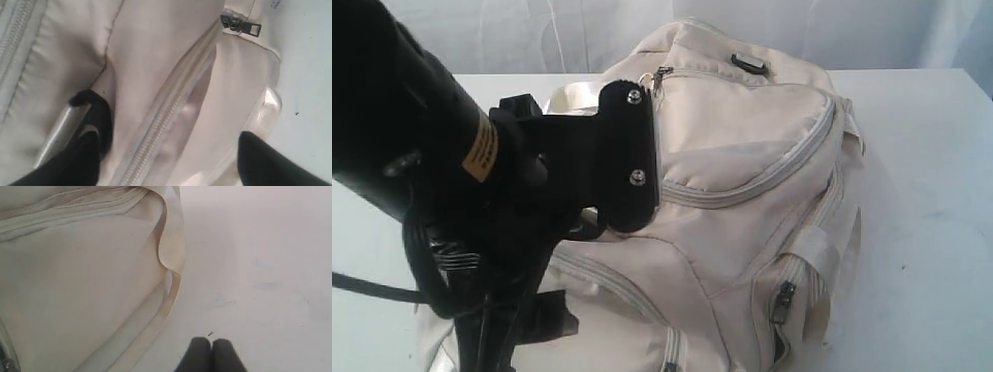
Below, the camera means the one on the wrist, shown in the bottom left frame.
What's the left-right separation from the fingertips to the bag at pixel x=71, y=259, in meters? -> 0.096m left.
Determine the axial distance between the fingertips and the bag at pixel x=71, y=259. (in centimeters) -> About 13.4cm along the axis.
